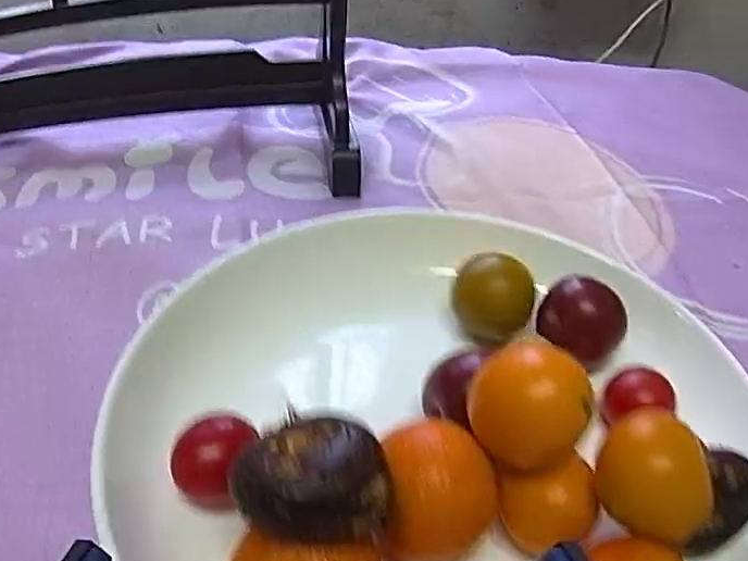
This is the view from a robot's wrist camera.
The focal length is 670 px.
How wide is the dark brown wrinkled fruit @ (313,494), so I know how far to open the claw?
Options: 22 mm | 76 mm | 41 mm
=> 41 mm
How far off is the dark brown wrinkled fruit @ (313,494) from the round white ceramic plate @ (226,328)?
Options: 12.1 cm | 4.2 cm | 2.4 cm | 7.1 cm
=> 12.1 cm
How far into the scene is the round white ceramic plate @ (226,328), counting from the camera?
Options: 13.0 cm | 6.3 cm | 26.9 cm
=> 26.9 cm
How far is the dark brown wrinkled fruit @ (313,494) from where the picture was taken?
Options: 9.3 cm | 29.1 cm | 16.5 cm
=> 16.5 cm
